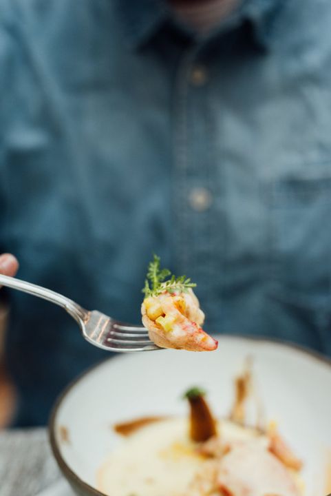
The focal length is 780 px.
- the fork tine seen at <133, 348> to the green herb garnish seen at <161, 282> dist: 4.8 cm
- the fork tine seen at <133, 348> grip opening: 0.3 cm
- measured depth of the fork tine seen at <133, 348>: 45.3 cm
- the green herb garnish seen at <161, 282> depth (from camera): 47.7 cm
